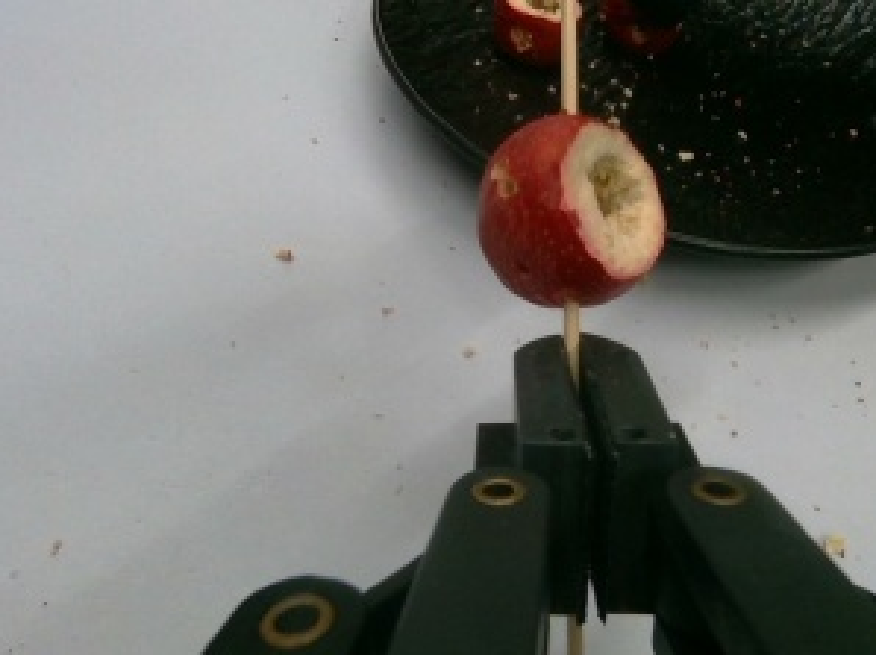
the black plate vs the red cored fruit seen at 571,212 farther: black plate
width of the red cored fruit seen at 571,212 in scene (m): 0.025
